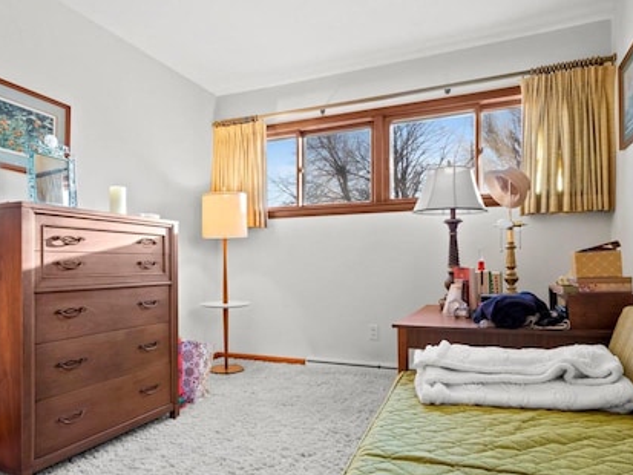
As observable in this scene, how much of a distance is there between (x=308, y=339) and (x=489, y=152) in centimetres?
196

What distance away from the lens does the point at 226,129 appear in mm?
4092

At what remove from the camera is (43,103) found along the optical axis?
2545mm

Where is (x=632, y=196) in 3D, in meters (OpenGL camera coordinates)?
(1.68, 0.21, -2.68)

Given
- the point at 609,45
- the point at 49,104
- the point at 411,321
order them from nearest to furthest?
the point at 411,321 → the point at 49,104 → the point at 609,45

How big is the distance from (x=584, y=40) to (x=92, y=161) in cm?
325

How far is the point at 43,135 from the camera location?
8.32ft

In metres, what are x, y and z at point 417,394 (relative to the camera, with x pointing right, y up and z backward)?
(0.32, -0.51, -1.51)

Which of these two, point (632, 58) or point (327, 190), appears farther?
point (327, 190)

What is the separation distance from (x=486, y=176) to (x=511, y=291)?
0.80 metres

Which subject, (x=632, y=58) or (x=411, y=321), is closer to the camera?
(x=411, y=321)

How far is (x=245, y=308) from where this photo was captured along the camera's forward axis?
159 inches

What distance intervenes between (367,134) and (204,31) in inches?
57.2

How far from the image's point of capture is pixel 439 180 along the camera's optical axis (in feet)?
8.54

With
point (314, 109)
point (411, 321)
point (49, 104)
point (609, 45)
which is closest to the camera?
point (411, 321)

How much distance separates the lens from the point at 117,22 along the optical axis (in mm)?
2989

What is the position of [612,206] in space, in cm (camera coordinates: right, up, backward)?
(179, 18, -304)

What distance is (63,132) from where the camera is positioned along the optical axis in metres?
2.67

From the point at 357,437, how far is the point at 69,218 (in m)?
1.63

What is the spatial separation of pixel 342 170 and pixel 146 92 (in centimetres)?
162

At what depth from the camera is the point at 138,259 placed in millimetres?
2280

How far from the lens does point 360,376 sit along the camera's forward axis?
3386 millimetres

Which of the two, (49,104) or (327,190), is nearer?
(49,104)
